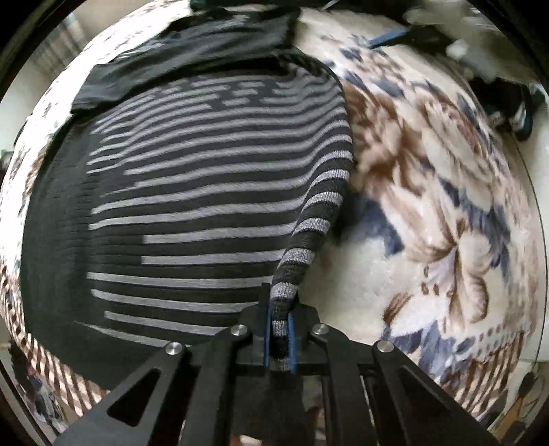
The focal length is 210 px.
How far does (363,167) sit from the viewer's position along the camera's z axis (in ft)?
0.480

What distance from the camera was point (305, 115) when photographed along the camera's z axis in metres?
0.146

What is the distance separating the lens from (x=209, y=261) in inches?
4.48

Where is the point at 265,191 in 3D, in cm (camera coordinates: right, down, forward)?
(-0.8, -2.5, 12.7)

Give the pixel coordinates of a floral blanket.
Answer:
(428, 213)

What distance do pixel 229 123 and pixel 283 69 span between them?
0.098 metres

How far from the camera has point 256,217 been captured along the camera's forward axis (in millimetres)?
121

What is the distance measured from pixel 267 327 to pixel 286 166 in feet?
0.325

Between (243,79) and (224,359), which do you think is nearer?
(224,359)

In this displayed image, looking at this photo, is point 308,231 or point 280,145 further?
point 280,145

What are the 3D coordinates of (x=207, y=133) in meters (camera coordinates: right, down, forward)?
(-0.056, -0.077, 0.144)

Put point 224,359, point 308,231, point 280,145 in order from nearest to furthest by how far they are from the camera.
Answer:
point 224,359 → point 308,231 → point 280,145

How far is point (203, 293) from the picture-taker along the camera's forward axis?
0.109m

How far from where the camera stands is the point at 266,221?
0.121m

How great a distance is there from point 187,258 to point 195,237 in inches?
0.53

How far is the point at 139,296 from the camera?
0.345ft

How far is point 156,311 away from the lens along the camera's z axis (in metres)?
0.103

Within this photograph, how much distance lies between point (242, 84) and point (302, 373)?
0.225 m
